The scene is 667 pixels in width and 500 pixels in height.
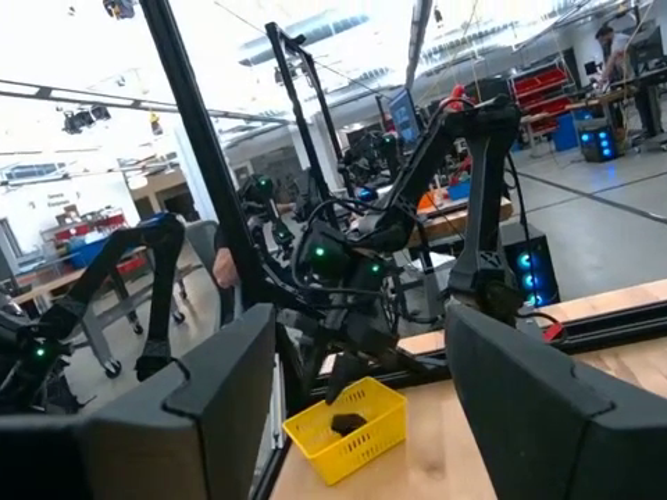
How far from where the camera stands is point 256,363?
0.09 meters

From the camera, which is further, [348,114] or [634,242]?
[348,114]

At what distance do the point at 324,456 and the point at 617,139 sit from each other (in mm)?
5575

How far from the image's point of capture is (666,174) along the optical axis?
408.4 centimetres

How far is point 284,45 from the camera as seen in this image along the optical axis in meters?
2.12

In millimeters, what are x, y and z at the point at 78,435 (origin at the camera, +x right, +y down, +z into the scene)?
(-20, 15, 35)

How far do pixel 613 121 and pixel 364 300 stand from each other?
548.1 centimetres

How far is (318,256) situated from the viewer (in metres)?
0.60

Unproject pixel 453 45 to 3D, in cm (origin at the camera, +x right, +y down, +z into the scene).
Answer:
(132.5, -226.6, 499.8)

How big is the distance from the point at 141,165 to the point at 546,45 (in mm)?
4625

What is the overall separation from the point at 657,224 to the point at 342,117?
3.37m

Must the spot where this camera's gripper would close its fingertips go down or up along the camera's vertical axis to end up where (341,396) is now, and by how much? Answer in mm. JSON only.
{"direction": "down", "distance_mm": 204}

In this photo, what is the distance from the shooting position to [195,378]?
69 mm

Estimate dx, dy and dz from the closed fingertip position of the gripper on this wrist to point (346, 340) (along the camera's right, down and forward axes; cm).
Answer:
(0.9, 10.6, 50.9)

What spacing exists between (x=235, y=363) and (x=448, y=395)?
0.68m

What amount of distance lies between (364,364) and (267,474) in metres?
0.21

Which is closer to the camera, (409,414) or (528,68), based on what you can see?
(409,414)

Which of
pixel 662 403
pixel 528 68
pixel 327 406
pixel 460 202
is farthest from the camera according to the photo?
pixel 528 68

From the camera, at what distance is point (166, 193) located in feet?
16.64

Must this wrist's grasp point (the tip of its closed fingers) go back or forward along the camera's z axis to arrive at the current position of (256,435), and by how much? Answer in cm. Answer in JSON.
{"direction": "back", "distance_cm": 2.1}

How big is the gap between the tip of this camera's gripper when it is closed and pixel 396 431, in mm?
556

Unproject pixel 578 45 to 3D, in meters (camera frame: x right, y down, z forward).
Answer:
(2.617, -2.189, 4.844)

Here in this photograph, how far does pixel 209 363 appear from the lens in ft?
0.24

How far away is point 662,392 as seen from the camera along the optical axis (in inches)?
21.77

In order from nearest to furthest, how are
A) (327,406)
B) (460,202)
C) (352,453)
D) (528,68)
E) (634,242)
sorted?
1. (352,453)
2. (327,406)
3. (460,202)
4. (634,242)
5. (528,68)

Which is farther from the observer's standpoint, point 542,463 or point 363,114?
point 363,114

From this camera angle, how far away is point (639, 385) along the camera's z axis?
57.9 cm
